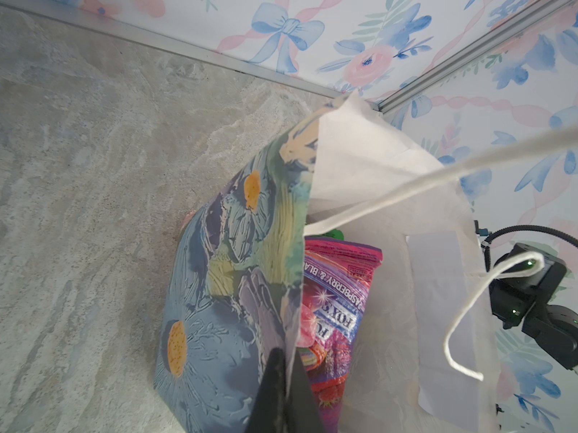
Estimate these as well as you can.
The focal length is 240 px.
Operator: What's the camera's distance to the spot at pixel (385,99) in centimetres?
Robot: Depth: 80.7 cm.
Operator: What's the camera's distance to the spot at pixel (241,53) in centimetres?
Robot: Depth: 45.1 cm.
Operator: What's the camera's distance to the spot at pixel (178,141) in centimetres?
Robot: Depth: 33.2 cm.
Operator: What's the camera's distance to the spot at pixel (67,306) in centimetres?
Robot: Depth: 22.7 cm.
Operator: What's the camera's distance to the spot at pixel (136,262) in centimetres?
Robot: Depth: 27.0 cm.
